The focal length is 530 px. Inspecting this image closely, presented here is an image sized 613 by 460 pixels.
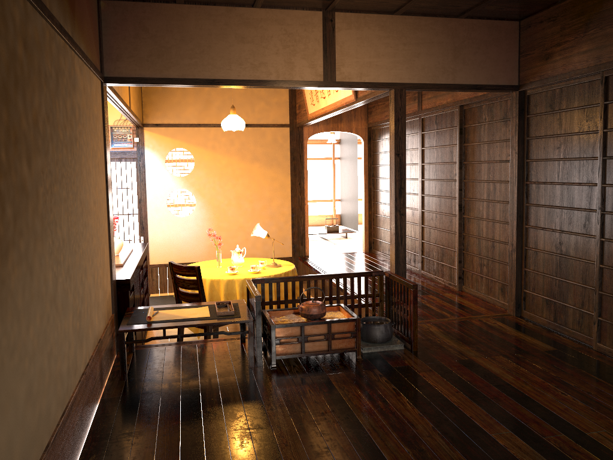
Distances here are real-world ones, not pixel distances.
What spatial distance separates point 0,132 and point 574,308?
4.04 m

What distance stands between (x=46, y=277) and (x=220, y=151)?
5917mm

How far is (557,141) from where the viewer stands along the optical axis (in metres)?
4.27

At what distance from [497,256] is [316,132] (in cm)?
389

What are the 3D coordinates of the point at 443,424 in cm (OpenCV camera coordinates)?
(72, 111, 279)

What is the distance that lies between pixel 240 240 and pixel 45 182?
594 centimetres

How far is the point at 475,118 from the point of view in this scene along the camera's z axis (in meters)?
5.46

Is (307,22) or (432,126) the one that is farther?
(432,126)

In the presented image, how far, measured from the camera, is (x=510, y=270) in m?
4.82

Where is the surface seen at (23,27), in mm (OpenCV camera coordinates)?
(-1032, -681, 1936)

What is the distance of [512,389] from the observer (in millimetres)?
3217

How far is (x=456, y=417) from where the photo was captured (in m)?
2.87

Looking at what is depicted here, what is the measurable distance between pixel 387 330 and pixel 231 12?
8.78 feet

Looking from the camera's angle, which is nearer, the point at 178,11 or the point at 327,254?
the point at 178,11

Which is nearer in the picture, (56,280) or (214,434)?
(56,280)

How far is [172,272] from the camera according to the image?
195 inches

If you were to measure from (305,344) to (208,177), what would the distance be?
4.68 m

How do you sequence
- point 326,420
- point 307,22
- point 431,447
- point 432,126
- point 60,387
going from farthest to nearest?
1. point 432,126
2. point 307,22
3. point 326,420
4. point 431,447
5. point 60,387

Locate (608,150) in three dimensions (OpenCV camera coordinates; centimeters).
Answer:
(211, -45, 371)

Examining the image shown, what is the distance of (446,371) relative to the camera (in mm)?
3518

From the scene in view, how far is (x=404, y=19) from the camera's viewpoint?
14.3 feet

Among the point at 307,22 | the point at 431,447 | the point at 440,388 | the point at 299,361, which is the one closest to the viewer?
the point at 431,447

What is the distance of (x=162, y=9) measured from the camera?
3.92 metres
